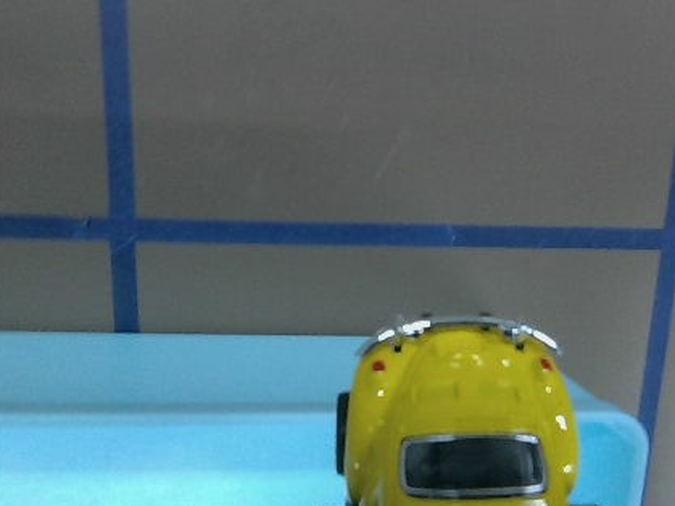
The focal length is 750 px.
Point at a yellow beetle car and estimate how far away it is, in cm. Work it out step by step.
Location: (456, 424)
Edge pixels: (348, 491), (571, 491)
Span in the image = 571 - 348 = 223 px
True span ≈ 4.3 cm
Distance = focal length * true span / span in the image = 750 * 4.3 / 223 = 14.5 cm
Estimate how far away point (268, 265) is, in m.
0.318
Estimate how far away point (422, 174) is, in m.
0.317
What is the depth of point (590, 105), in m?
0.320
